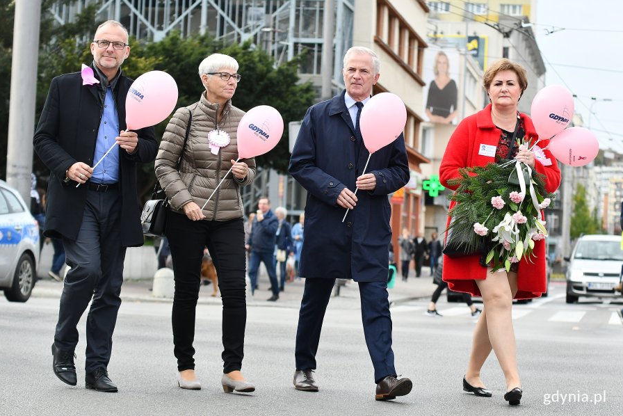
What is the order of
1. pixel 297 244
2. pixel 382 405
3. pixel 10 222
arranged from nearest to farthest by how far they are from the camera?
pixel 382 405 → pixel 10 222 → pixel 297 244

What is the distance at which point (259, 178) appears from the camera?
4112cm

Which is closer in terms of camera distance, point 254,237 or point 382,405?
point 382,405

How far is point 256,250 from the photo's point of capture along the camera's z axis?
2052 centimetres

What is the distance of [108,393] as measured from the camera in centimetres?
651

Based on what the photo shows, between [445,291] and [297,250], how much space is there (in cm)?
408

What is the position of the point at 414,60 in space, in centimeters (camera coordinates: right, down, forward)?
(484, -690, 5166)

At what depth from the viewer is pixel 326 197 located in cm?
689

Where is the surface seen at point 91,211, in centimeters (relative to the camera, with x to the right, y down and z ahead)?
(-133, 2, 666)

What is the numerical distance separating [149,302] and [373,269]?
11327mm

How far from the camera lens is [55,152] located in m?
6.59

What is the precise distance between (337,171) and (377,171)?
269mm

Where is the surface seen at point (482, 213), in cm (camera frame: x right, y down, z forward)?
(106, 3, 678)

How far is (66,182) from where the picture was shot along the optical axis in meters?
6.58

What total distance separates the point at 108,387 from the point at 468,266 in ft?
7.58

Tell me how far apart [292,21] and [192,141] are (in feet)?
111

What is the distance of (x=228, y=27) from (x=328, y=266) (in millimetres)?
34910

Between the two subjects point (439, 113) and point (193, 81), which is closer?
point (193, 81)

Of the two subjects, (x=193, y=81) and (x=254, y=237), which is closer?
(x=254, y=237)

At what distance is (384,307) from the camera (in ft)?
22.2

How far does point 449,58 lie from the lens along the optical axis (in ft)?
205

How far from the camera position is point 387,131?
698 centimetres

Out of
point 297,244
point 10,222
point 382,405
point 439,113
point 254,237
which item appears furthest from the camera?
point 439,113
